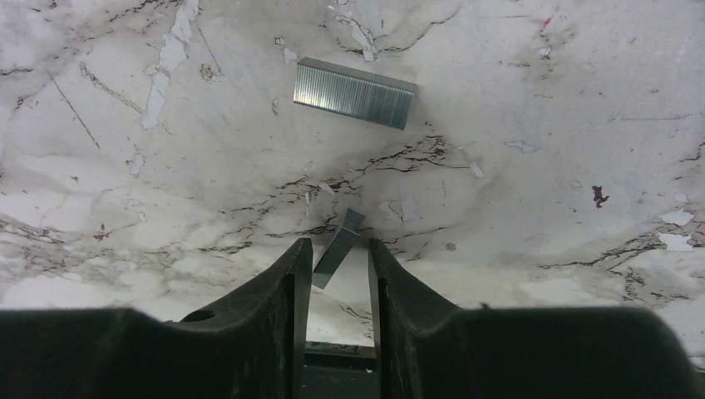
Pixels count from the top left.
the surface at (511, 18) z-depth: 0.096 metres
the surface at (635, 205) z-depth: 0.119 metres
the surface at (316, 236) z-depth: 0.154 metres
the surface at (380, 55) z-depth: 0.108 metres
